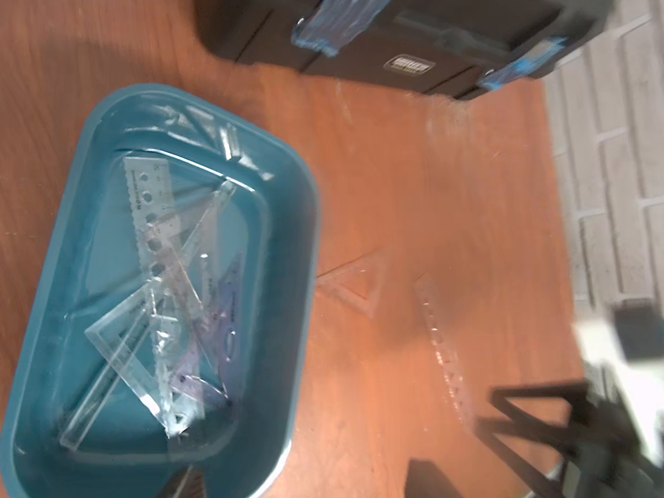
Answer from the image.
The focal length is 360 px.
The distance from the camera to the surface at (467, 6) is 31.2 cm.
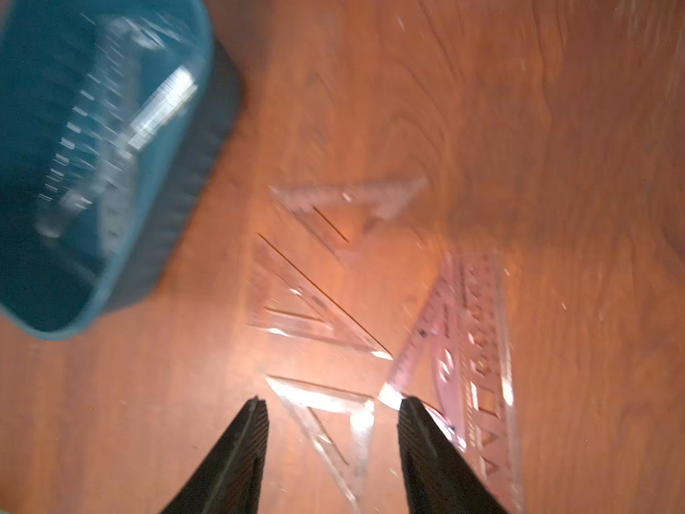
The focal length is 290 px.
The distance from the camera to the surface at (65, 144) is 26.0 cm.
